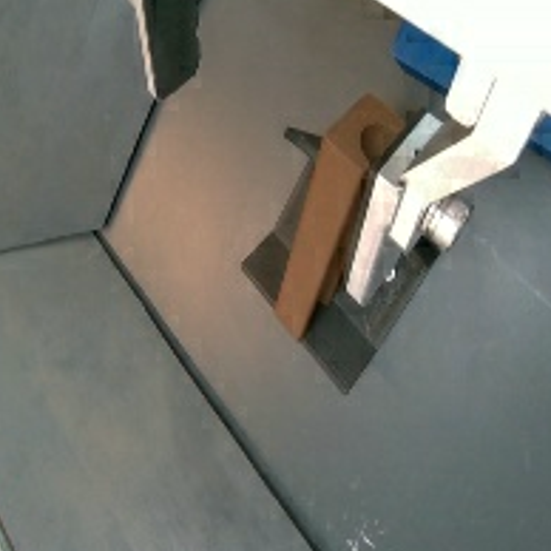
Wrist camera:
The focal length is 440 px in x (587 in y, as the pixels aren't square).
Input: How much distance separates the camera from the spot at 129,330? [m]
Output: 0.47 metres
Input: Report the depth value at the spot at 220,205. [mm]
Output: 435 millimetres
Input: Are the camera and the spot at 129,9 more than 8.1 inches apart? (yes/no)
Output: yes
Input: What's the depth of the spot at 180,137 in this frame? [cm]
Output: 45 centimetres
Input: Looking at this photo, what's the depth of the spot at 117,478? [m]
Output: 0.42 metres
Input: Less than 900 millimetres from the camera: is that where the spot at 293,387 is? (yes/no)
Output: yes
